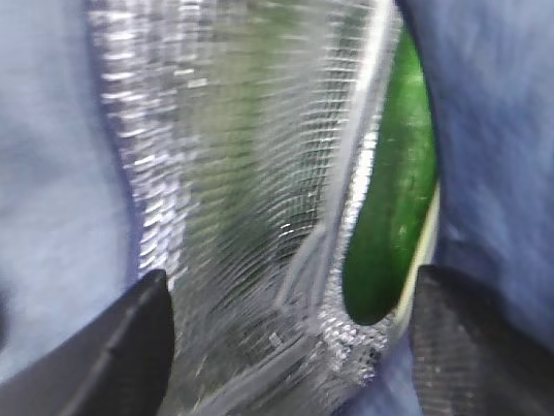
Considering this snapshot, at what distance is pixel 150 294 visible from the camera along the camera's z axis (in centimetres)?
10.2

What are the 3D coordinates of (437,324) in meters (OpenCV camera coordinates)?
(0.031, 0.023, 0.098)

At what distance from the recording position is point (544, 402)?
0.067 m

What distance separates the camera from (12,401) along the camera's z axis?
0.070 meters

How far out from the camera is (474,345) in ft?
0.275

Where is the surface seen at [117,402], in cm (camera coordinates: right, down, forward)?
(-2.6, 3.2, 8.5)

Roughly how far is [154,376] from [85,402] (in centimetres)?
3.4

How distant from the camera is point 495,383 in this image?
0.075 meters

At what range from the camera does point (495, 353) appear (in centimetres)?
8.1

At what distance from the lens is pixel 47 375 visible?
77 millimetres

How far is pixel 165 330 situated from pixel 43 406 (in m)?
0.043

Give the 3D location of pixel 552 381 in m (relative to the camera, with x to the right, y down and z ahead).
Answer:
(0.040, 0.025, 0.073)

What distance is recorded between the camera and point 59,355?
0.272 feet

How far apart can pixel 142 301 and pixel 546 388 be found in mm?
70

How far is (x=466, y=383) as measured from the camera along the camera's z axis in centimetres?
8.6

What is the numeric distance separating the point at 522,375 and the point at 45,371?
0.233 ft

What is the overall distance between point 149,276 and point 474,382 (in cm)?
6.8
